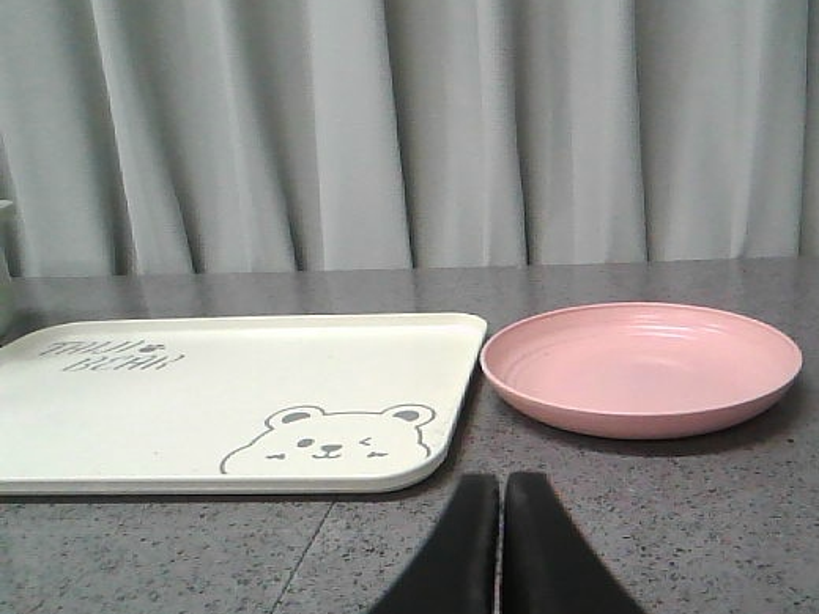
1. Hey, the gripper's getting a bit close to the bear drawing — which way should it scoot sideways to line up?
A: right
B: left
B: left
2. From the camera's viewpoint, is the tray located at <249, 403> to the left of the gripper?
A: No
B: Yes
B: Yes
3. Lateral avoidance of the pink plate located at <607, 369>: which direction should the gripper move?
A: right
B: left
B: left
